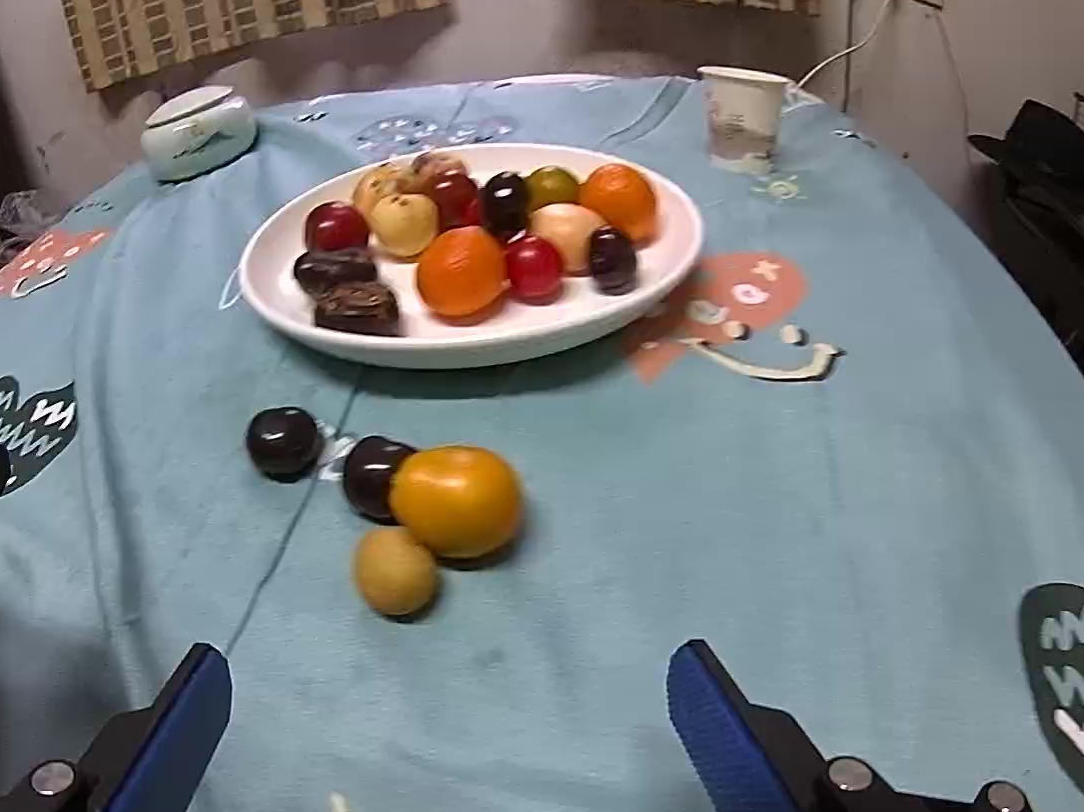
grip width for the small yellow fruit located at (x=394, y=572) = 3.0 centimetres
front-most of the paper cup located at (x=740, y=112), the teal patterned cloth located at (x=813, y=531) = the teal patterned cloth
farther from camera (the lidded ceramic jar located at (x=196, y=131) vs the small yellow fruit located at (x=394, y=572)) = the lidded ceramic jar
